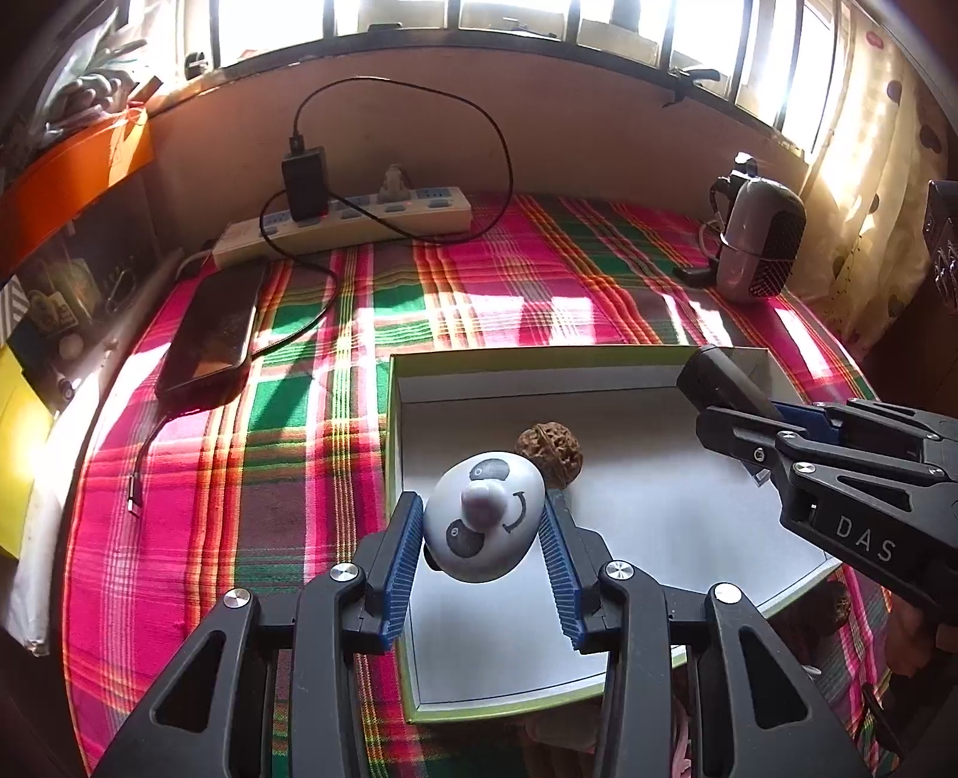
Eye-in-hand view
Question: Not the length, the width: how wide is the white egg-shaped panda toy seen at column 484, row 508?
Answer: 3.5 cm.

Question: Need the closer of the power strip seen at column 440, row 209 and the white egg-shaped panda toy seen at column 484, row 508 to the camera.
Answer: The white egg-shaped panda toy.

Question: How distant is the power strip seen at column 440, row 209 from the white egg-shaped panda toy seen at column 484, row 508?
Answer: 29.3 cm.

